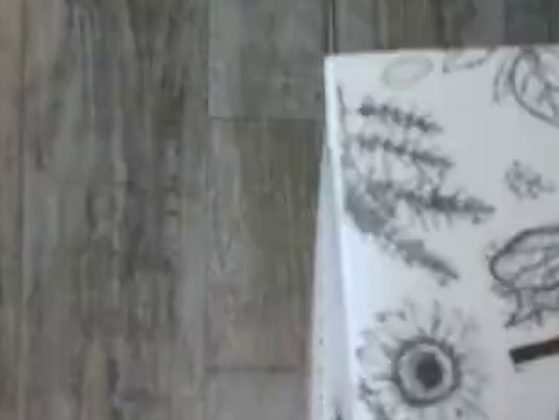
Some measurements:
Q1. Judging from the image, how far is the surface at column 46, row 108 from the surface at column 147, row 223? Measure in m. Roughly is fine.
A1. About 0.06 meters.

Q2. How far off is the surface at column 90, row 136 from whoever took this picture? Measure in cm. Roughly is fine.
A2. About 43 centimeters.

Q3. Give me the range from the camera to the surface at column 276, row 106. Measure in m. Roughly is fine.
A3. About 0.42 meters.

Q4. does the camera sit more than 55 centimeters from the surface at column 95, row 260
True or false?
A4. False.

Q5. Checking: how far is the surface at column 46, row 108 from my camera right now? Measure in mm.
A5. About 426 millimeters.

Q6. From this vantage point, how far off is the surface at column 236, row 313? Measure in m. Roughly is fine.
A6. About 0.42 meters.

